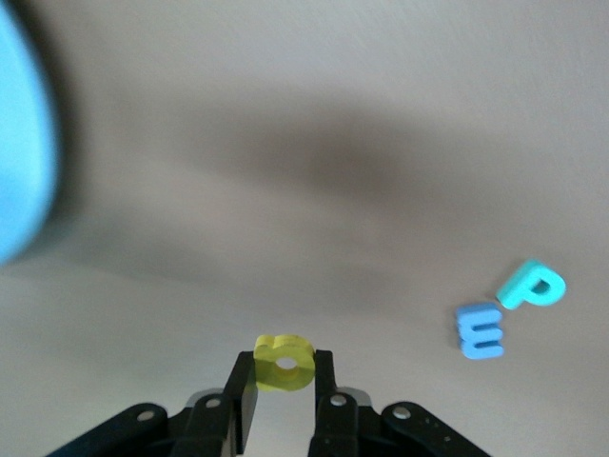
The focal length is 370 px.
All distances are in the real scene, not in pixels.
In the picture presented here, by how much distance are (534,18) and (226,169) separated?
0.155 m

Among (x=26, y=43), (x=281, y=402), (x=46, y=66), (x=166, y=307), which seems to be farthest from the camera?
(x=281, y=402)

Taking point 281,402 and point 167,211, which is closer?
point 167,211

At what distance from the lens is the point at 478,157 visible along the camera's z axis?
0.182m

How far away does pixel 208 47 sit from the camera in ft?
0.553

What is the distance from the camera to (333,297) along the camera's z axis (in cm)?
22.3

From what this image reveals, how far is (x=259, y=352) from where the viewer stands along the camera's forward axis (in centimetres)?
14.7

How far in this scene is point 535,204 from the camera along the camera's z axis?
7.47 inches

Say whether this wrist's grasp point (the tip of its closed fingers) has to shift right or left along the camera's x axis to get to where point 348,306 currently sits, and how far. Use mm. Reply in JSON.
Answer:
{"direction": "right", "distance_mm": 35}

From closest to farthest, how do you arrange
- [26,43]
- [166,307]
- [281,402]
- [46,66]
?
[26,43] < [46,66] < [166,307] < [281,402]

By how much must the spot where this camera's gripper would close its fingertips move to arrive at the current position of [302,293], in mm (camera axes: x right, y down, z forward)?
(7, -25, 59)

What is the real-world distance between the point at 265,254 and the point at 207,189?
0.049 metres

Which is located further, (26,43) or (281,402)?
(281,402)

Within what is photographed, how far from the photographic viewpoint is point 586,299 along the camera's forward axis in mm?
212

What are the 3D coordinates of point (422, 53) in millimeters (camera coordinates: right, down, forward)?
(51, -80, 164)

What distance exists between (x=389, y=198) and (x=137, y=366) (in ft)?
0.688

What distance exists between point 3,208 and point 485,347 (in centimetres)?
28.8

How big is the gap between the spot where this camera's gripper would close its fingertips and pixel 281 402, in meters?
0.117

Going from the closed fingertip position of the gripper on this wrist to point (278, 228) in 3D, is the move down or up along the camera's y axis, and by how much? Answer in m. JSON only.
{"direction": "up", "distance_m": 0.065}

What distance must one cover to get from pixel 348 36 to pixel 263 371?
5.84 inches

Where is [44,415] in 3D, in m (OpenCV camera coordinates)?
(-0.210, 0.146, 0.291)

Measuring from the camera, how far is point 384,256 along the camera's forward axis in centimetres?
20.8

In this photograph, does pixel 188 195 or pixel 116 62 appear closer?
pixel 116 62

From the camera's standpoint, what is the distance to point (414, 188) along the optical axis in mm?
190

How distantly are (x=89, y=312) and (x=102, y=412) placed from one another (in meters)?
0.100

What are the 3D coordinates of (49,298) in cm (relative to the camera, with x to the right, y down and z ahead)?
(-16.9, 4.3, 23.9)

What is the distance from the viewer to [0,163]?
191 millimetres
